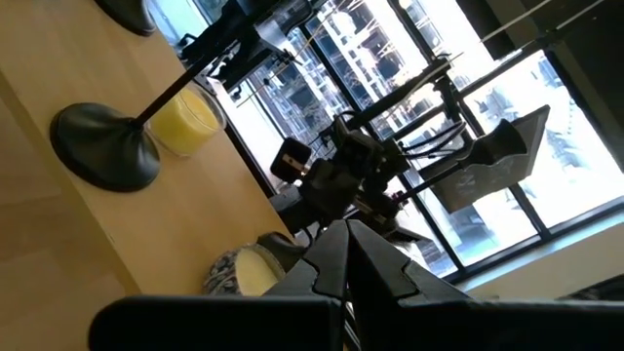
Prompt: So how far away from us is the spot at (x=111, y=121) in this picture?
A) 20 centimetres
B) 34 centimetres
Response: A)

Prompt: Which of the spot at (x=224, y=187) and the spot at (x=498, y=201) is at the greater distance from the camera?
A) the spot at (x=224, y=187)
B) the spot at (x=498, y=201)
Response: B)

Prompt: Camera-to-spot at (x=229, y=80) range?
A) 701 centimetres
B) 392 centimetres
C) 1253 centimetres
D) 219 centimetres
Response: D)

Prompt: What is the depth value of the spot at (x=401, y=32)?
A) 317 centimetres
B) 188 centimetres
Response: A)

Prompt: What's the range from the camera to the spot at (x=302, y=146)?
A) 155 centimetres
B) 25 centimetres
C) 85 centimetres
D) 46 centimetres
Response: D)

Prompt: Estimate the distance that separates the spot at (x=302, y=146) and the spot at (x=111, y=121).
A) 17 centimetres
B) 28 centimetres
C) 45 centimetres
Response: B)

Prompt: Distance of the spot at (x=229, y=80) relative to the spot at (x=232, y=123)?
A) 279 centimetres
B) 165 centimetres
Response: B)

